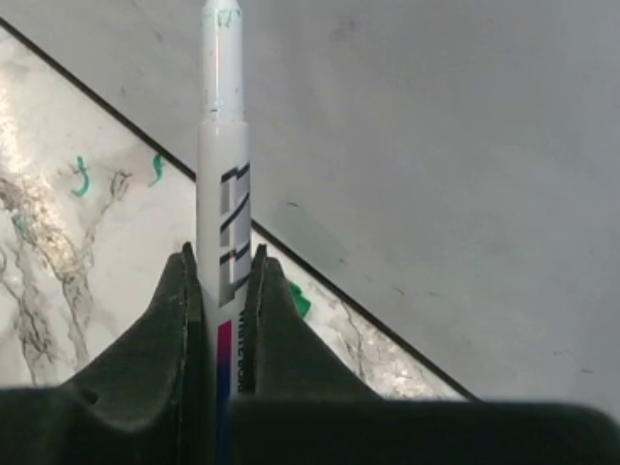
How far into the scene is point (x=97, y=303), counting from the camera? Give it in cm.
29.6 centimeters
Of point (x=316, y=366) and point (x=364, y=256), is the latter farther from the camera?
Yep
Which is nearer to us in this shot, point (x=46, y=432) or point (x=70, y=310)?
Point (x=46, y=432)
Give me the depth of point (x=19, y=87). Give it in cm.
29.9 centimeters
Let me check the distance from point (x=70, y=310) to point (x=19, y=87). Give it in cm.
10.7 centimeters
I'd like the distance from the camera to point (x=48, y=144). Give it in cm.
29.9 centimeters
